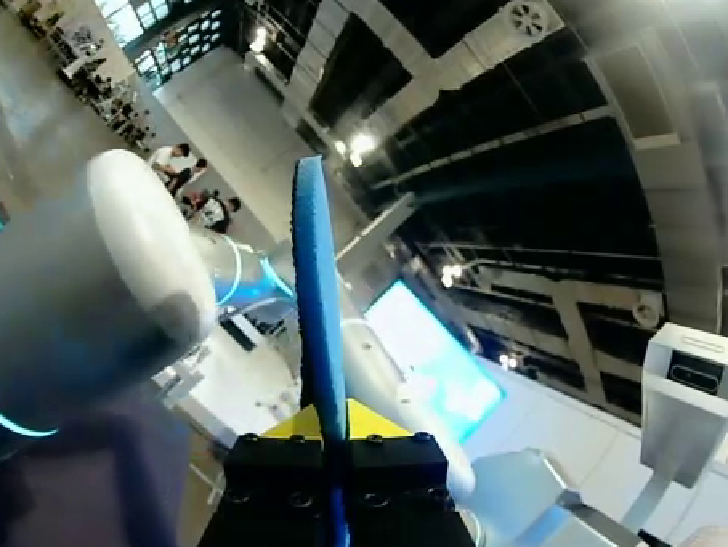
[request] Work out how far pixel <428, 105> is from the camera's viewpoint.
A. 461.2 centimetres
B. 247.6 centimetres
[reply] A.
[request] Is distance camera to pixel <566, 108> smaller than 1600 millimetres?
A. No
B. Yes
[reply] A.
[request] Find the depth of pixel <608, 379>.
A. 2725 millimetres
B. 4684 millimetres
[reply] B.
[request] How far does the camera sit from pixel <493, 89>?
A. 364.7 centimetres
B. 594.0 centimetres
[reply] A.
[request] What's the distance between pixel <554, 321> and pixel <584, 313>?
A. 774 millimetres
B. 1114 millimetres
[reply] A.
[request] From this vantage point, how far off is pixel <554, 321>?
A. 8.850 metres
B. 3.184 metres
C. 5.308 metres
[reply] C.
